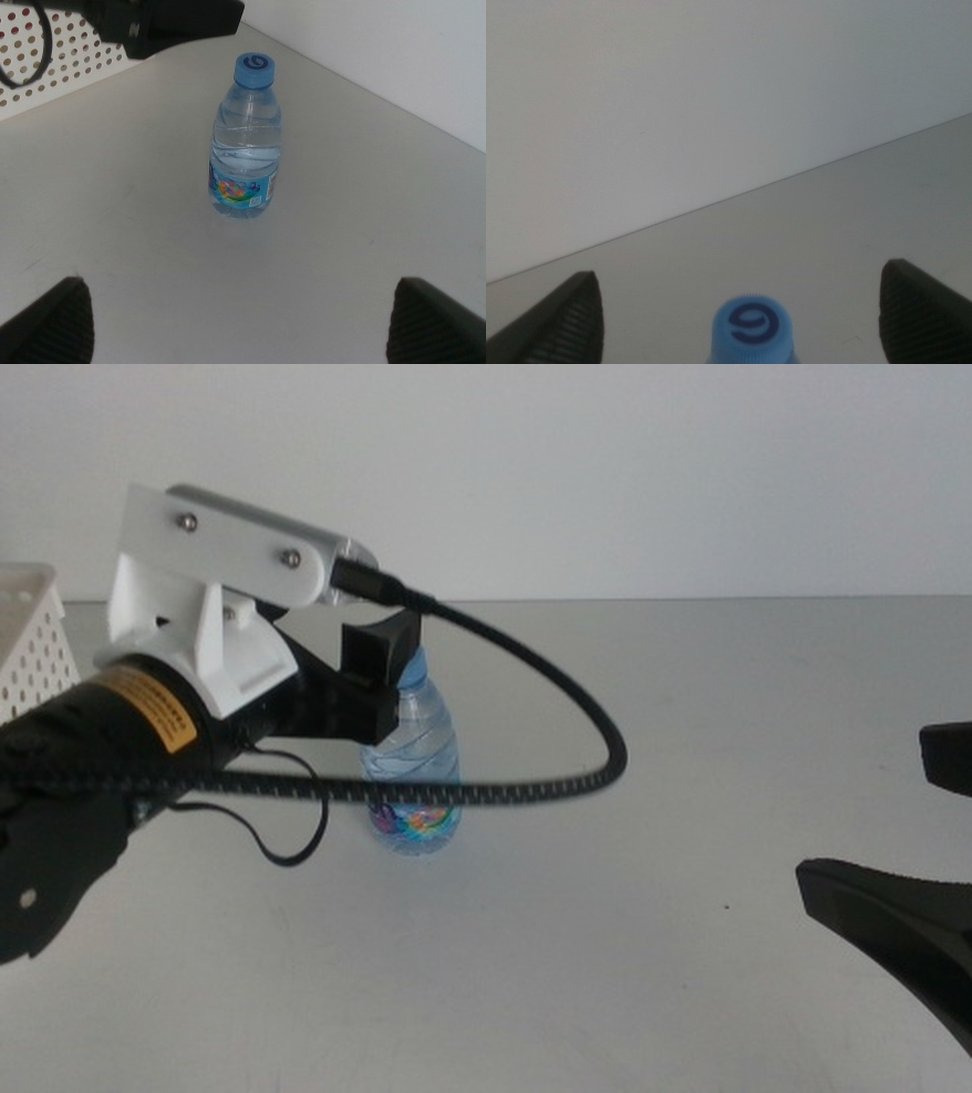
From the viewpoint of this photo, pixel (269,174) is 0.460 m away.
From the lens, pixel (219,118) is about 0.435 m away.
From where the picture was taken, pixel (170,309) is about 0.430 m away.
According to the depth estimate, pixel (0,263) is 0.444 m from the camera.
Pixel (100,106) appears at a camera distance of 0.614 m.
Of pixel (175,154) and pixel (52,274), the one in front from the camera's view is pixel (52,274).
